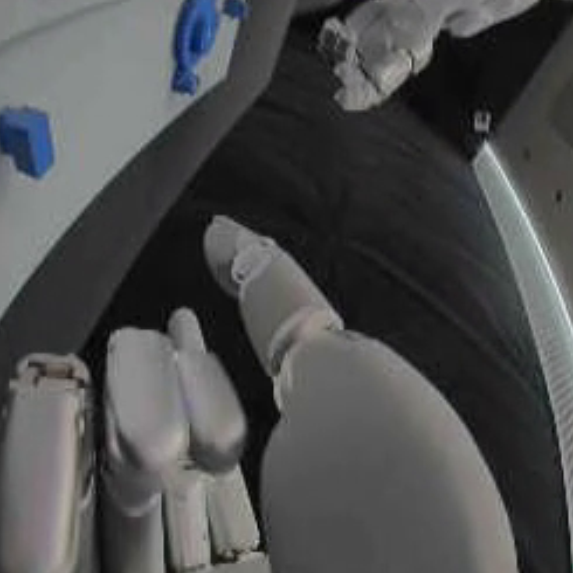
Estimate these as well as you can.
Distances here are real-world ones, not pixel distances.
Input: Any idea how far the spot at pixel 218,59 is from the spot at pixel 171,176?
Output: around 12.9 centimeters
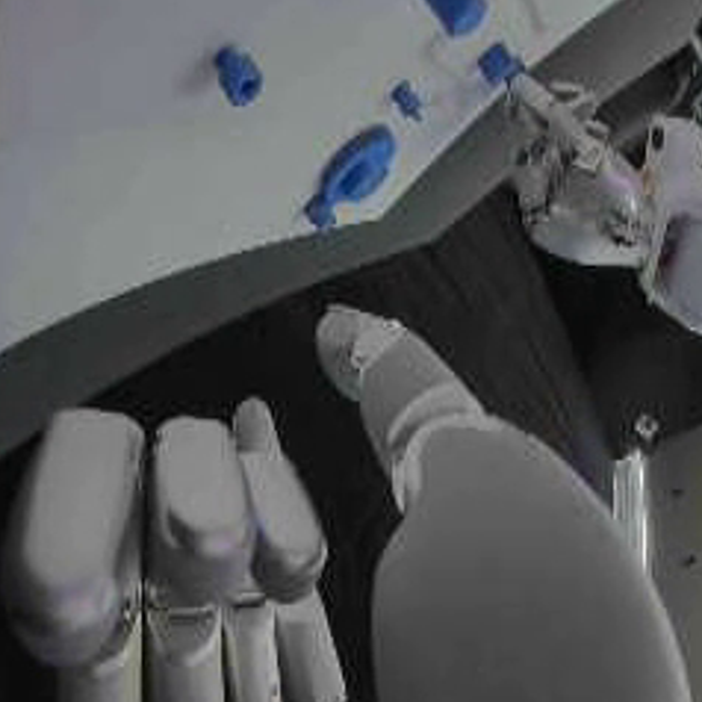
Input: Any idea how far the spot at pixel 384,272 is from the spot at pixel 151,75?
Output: around 121.0 centimeters
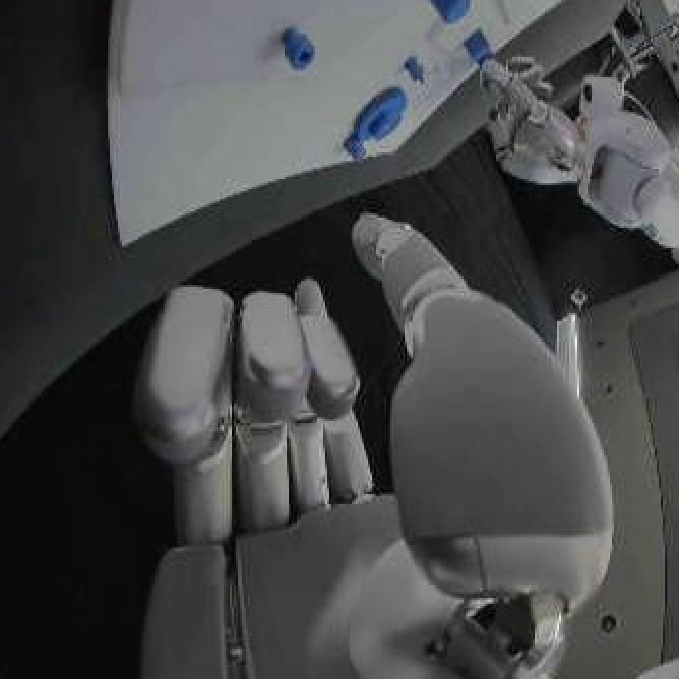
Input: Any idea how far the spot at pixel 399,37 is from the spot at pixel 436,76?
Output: around 11.9 centimeters
